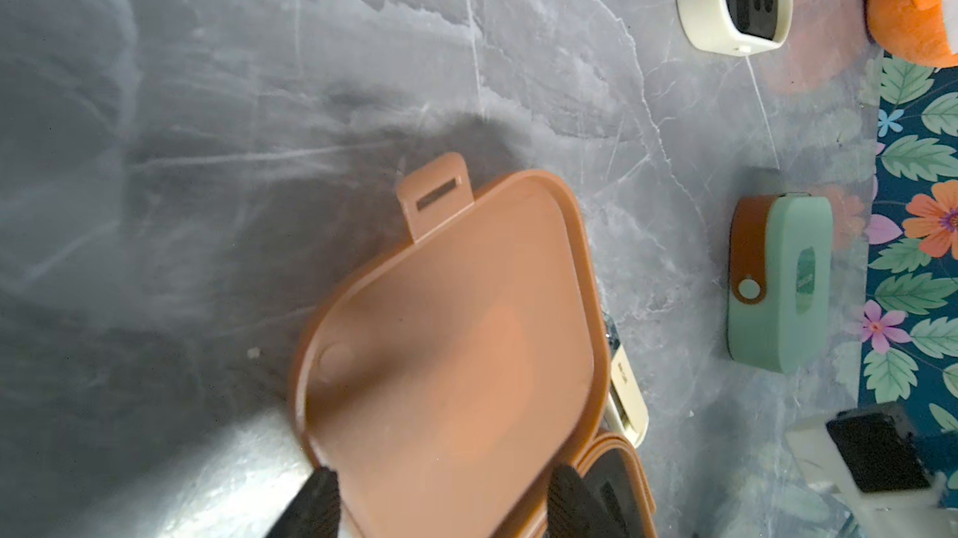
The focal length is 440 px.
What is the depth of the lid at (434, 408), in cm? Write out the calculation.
Physical size ≈ 11.1 cm
Edge pixels: (353, 534), (573, 195)
Apparent size = √((573 − 353)² + (534 − 195)²) = 404 px
Depth = focal length × physical size ÷ apparent size = 440 × 11.1 ÷ 404 = 12.1 cm
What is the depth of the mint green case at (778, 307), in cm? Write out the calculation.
Physical size ≈ 10.2 cm
Edge pixels: (775, 371), (784, 196)
Apparent size = √((784 − 775)² + (371 − 196)²) = 175 px
Depth = focal length × physical size ÷ apparent size = 440 × 10.2 ÷ 175 = 25.6 cm
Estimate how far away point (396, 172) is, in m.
0.130
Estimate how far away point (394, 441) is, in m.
0.119
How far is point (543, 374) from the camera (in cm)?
15.4
